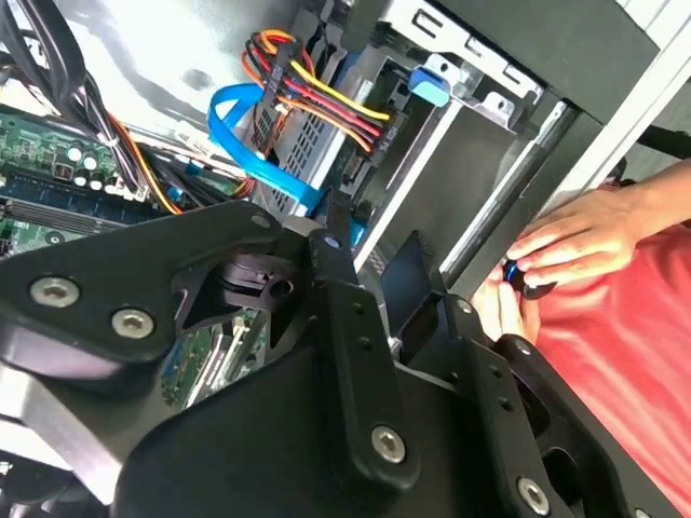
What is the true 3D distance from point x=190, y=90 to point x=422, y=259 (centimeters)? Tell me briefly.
The distance separating point x=190, y=90 and point x=422, y=259 is roughly 22.5 cm.
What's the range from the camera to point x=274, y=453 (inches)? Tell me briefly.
Along the camera's viewing axis, point x=274, y=453 is 2.5 in out.
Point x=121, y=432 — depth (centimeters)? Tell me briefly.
Point x=121, y=432 sits 6.3 cm from the camera.
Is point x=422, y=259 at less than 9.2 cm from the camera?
no
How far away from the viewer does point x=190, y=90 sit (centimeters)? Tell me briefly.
The camera is separated from point x=190, y=90 by 29.1 cm.
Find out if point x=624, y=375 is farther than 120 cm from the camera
no
